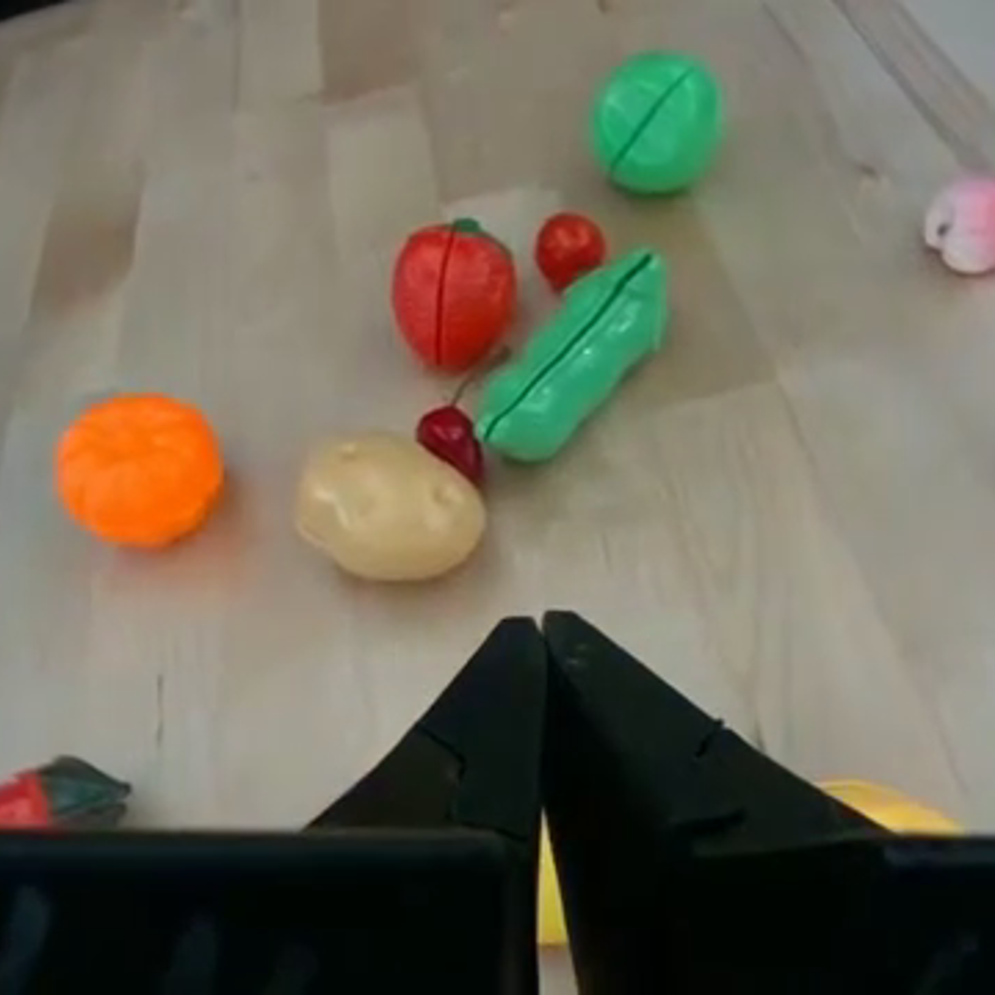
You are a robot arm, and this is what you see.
If the tan potato and the green pea pod were both pushed leftward across the camera's view, which of the green pea pod or the tan potato would be in the lead?
The tan potato

Measuring each object's horizontal distance from the right edge of the image, which is closer, the red tomato at x=570, y=239 or the tan potato?
The red tomato

If the robot must leave behind whichever item appears nearer the top of the photo, which of the tan potato or the red tomato at x=570, y=239 does it take?
The tan potato

